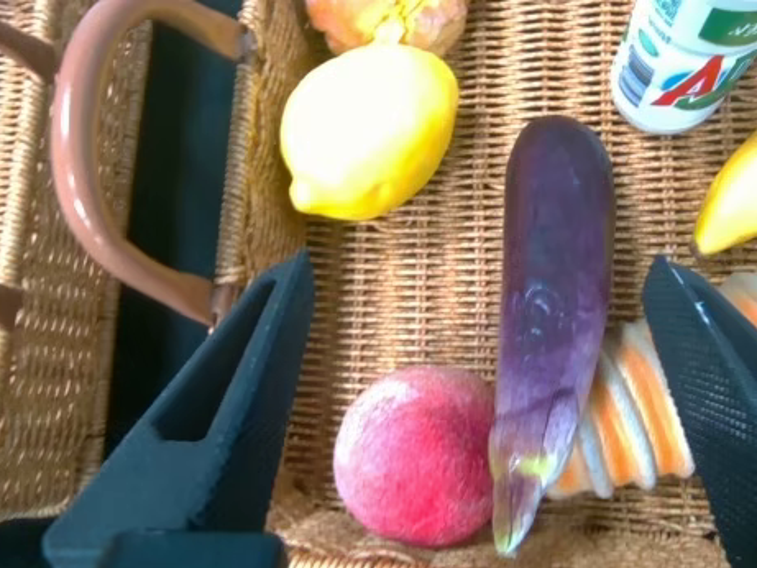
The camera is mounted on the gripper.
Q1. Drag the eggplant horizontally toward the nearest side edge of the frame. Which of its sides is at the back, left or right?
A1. left

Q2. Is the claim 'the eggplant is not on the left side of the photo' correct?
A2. yes

